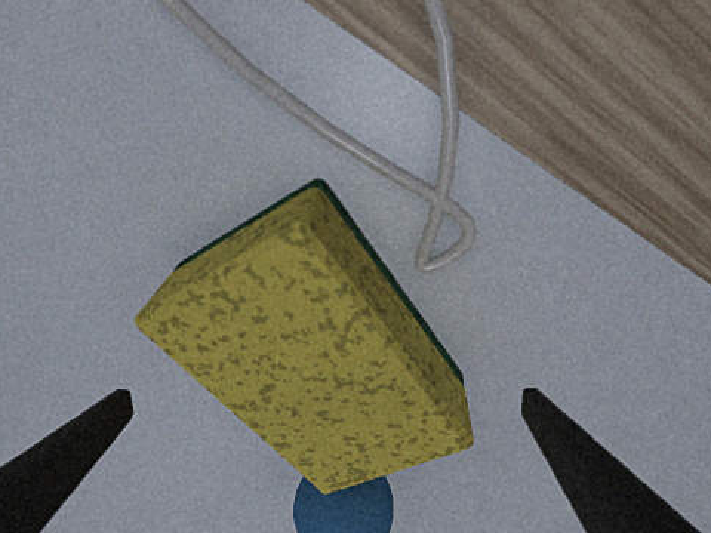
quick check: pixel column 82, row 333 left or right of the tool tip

left

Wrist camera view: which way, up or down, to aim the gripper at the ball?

down

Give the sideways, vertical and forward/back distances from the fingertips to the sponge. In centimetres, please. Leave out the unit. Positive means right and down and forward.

[0, -1, 1]

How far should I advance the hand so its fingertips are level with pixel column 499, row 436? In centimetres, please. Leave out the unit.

6

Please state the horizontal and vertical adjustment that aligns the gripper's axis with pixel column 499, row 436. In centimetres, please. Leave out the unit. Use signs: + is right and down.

[6, 5]

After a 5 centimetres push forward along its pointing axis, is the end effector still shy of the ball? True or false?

false

